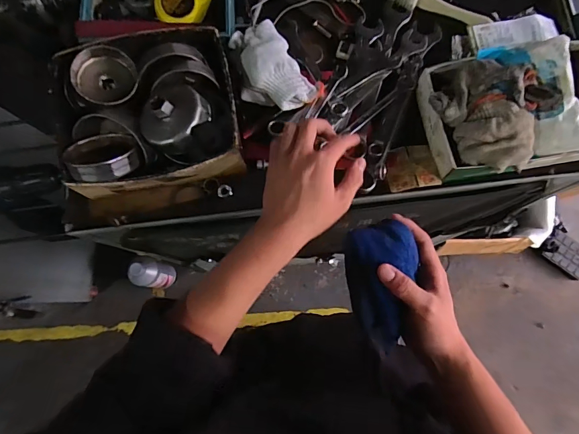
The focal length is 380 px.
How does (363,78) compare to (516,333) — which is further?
(516,333)

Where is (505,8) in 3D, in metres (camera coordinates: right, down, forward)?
(0.316, -0.305, 0.545)

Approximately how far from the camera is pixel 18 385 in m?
1.381

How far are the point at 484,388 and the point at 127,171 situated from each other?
0.431 meters

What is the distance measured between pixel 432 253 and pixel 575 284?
4.448 feet

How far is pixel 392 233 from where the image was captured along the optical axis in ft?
1.281

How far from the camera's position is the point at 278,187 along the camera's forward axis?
1.288 feet

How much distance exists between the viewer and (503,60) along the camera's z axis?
0.464 meters

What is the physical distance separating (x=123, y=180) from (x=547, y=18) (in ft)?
1.963

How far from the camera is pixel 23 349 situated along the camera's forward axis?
1399 millimetres

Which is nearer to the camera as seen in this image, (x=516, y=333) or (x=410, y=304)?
(x=410, y=304)

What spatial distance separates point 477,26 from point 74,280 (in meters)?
1.207

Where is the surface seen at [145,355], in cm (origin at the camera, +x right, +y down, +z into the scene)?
(-13.1, 12.5, 35.0)

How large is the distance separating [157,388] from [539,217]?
126.7 cm

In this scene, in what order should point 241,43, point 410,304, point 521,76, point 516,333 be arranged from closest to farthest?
point 410,304
point 521,76
point 241,43
point 516,333

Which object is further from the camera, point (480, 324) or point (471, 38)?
point (480, 324)

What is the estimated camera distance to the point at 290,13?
1.807ft

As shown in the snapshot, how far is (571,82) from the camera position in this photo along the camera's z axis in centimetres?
43.3

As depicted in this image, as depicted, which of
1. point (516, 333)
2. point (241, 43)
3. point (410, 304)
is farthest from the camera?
point (516, 333)

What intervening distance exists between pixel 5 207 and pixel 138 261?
0.650m

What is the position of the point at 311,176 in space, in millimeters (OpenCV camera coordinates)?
(23, -41, 383)

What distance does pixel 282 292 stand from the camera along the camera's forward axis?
4.574ft

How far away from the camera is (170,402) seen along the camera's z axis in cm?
32.8
